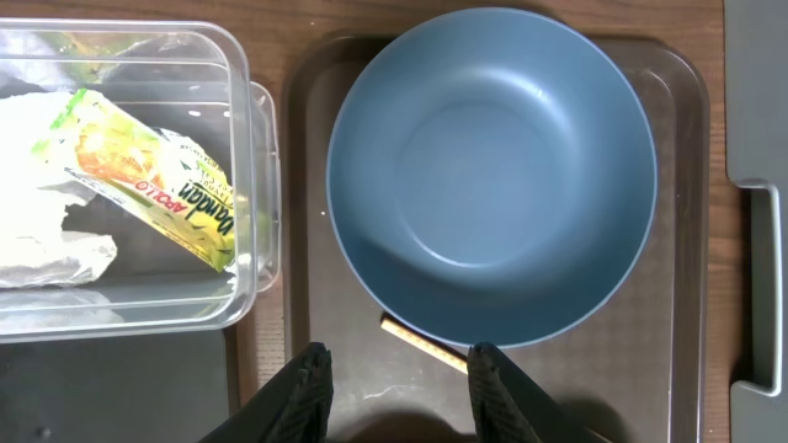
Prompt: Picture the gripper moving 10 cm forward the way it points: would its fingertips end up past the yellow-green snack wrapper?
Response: Nope

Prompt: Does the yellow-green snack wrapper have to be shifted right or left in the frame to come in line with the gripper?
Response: Right

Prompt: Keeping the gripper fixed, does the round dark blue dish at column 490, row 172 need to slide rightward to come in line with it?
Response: Nope

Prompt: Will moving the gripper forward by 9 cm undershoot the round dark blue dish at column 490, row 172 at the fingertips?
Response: Yep

